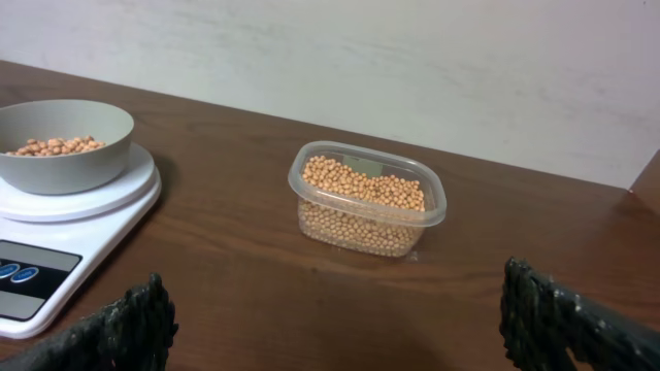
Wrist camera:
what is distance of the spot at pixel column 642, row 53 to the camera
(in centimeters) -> approximately 50.6 cm
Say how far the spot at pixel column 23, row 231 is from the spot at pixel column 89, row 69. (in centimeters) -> approximately 45.4 cm
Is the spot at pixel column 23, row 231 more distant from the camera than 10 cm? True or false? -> true
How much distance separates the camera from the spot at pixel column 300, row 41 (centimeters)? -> approximately 54.6 cm
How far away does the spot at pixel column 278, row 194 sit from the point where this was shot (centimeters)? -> approximately 41.9 cm
